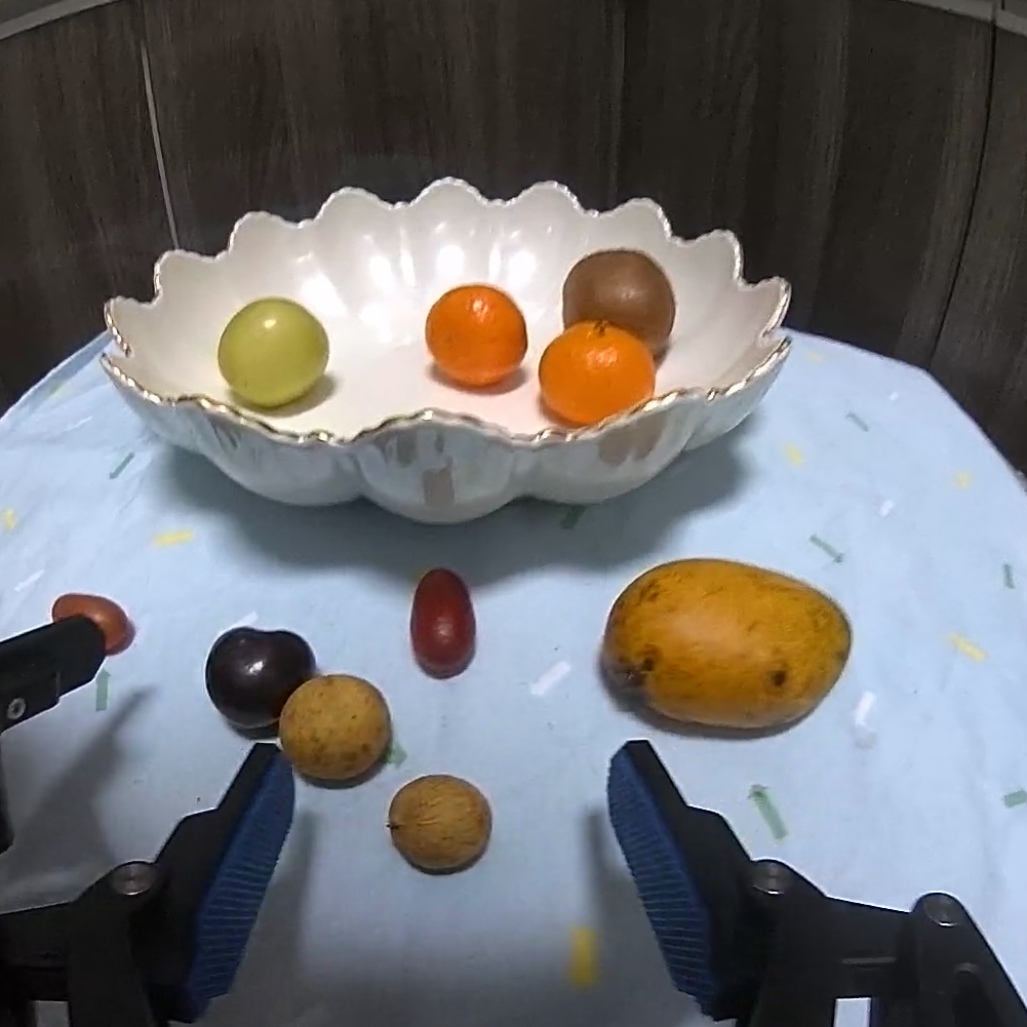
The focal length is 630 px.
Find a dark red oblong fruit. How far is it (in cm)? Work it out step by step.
Position in the image: (442, 614)
Opposite edges: (443, 569), (443, 678)
Apparent size = 678 - 569 = 109 px
True size ≈ 3.2 cm
Distance from the camera = focal length * true size / apparent size = 630 * 3.2 / 109 = 18.5 cm
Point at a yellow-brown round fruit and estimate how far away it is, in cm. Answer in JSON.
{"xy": [705, 641], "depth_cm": 14.3}
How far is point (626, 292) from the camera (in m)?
0.25
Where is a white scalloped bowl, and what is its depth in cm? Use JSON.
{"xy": [386, 433], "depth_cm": 14.4}
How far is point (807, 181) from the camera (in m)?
0.35
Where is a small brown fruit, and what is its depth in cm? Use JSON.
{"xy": [437, 818], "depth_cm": 12.8}
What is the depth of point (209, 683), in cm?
15.8
